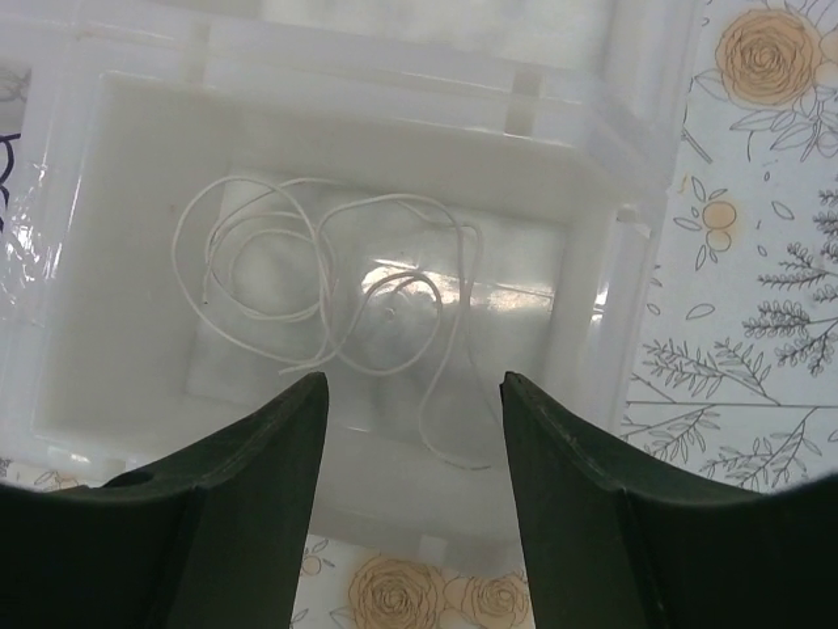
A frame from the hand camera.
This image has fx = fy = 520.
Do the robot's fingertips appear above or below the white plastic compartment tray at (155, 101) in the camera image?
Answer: below
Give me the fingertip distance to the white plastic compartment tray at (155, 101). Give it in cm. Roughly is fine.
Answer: 12 centimetres
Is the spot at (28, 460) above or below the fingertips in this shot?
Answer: below
